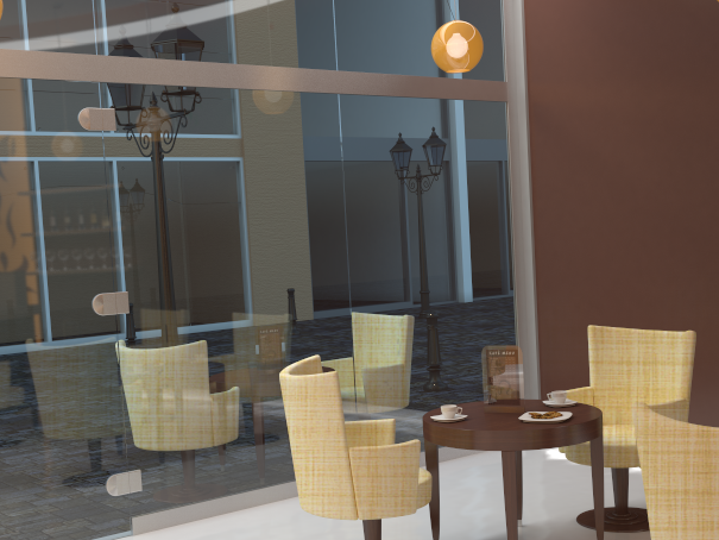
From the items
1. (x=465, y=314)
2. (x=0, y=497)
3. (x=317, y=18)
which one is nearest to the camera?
(x=0, y=497)

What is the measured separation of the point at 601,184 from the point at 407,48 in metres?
1.62

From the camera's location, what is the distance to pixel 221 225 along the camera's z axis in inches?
244

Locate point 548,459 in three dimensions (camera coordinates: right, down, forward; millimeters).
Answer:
(1291, 1296, 7168)

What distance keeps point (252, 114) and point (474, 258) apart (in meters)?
2.05

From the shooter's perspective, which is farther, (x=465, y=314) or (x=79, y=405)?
(x=465, y=314)

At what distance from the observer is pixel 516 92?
25.5 feet

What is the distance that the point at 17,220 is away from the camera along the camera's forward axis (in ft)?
17.8

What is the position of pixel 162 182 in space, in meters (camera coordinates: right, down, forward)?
(-1.11, -0.49, 5.96)

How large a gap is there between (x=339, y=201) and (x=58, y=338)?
6.72 ft

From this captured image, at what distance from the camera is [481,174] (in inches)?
297

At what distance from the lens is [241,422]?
6266 millimetres

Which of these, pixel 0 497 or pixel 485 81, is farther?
pixel 485 81

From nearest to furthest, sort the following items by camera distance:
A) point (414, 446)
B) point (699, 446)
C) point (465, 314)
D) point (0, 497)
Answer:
point (699, 446), point (414, 446), point (0, 497), point (465, 314)

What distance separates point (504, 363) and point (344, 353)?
1760 mm

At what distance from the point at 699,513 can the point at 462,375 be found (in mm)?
4349

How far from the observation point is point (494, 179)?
7.63 metres

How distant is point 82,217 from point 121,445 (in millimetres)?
1270

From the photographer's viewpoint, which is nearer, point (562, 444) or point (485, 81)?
point (562, 444)

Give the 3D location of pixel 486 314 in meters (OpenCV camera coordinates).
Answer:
(0.91, 0.32, 7.57)

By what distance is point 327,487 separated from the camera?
4.62 meters

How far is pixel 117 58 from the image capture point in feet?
19.0

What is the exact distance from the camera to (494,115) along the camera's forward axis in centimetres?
764
